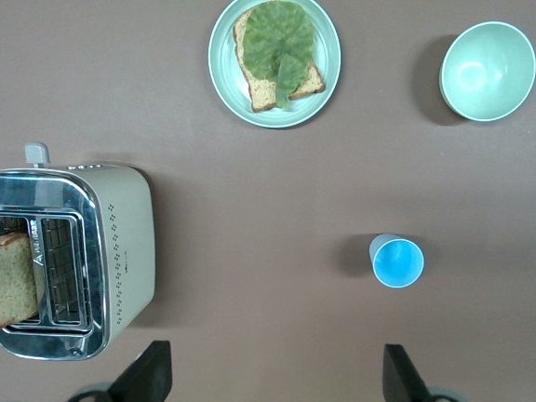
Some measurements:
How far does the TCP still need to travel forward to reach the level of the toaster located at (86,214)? 27.5 centimetres
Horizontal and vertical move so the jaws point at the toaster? Left 25.0 centimetres, up 5.4 centimetres
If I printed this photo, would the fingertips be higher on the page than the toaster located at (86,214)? No
